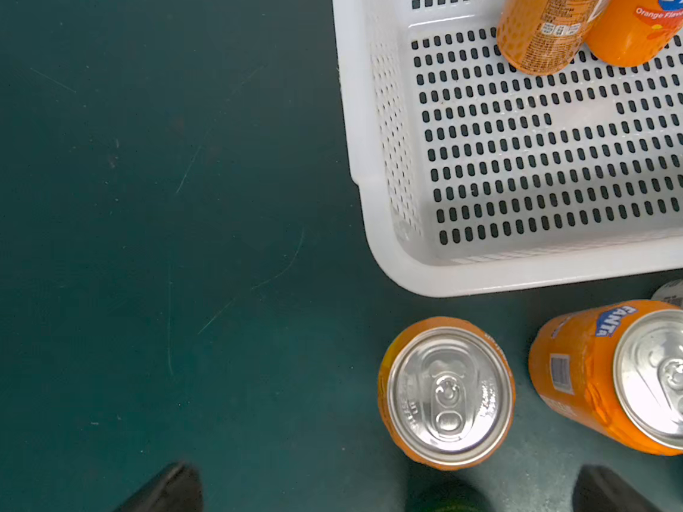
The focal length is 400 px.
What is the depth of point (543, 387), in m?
0.249
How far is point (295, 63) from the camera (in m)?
0.341
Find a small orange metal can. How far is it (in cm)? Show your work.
Pixel: (447, 391)
Opposite edges: (378, 393), (514, 393)
Size in pixels = 514 − 378 = 136 px
Real size ≈ 5.9 cm
Depth = focal length × real size ÷ size in pixels = 400 × 5.9 ÷ 136 = 17.4 cm
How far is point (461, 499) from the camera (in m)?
0.246
